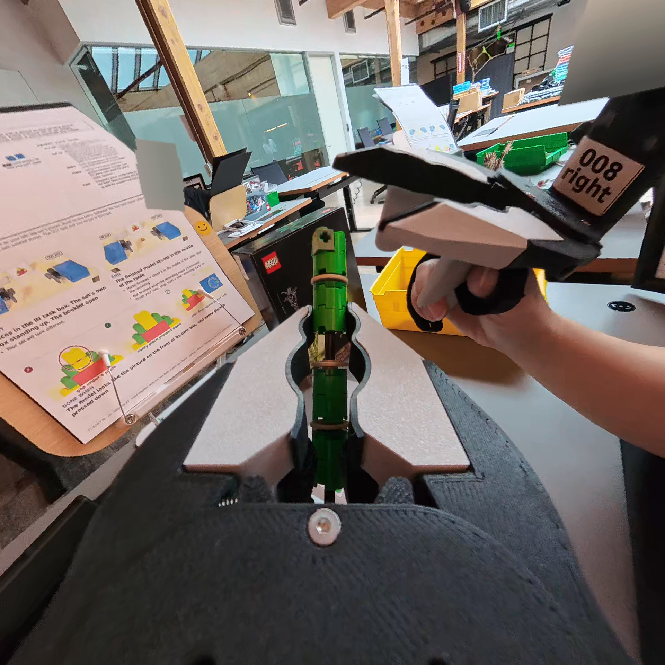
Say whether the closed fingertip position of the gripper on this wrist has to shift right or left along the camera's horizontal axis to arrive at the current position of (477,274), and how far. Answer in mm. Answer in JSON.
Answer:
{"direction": "right", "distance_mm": 78}

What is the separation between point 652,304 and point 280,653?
0.711 m

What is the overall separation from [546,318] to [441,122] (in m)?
1.482

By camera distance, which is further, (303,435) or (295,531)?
(303,435)

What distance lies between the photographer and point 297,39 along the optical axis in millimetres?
4921

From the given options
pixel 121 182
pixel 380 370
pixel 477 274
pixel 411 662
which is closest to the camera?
pixel 411 662

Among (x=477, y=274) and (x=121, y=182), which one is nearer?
(x=477, y=274)

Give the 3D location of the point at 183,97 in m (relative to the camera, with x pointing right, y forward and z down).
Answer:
(-1.341, 2.503, -2.105)

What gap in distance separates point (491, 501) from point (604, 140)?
8.42 inches

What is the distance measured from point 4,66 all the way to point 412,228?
5.065 meters

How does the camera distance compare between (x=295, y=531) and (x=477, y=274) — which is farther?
(x=477, y=274)

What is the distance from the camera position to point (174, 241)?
424 mm

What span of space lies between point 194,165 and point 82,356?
14.084 ft

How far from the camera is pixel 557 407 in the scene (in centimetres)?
37.3

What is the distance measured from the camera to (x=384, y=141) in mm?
4060

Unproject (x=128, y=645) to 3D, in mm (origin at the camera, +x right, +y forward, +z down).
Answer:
(-28, 38, 43)

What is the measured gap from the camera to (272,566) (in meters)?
0.045

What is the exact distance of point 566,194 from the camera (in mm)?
183

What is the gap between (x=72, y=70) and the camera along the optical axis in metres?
3.233

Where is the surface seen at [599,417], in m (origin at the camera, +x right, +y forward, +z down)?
(0.232, 0.242, 0.073)

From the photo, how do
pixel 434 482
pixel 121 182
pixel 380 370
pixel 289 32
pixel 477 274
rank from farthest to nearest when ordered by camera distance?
pixel 289 32
pixel 121 182
pixel 477 274
pixel 380 370
pixel 434 482

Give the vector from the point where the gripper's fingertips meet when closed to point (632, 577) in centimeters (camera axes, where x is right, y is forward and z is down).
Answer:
(25.7, 8.6, 22.3)

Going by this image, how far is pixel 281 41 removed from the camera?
4.675 meters

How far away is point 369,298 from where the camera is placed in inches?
28.70

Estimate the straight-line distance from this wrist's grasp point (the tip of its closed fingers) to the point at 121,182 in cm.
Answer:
42.9

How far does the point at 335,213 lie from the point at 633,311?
0.532 m

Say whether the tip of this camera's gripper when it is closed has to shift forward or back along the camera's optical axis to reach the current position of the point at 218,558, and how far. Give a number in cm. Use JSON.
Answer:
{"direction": "back", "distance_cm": 10.6}
